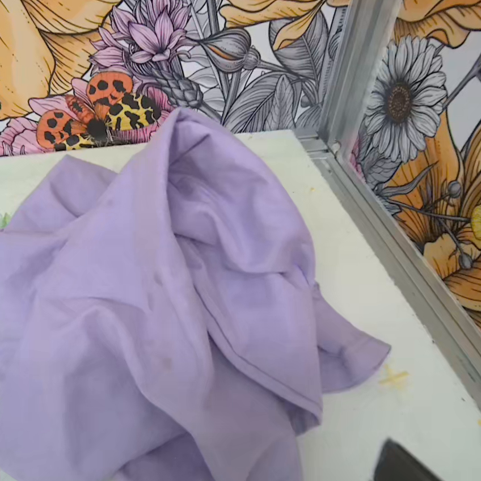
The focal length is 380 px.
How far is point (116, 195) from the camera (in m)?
0.241
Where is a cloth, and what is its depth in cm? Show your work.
Pixel: (152, 310)
Opposite edges: (16, 478), (310, 237)
Apparent size = √((310 - 16)² + (478 - 237)²) = 380 px
True size ≈ 21.6 cm
Depth = focal length · true size / apparent size = 380 · 21.6 / 380 = 21.6 cm
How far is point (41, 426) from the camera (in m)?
0.220
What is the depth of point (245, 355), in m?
0.219
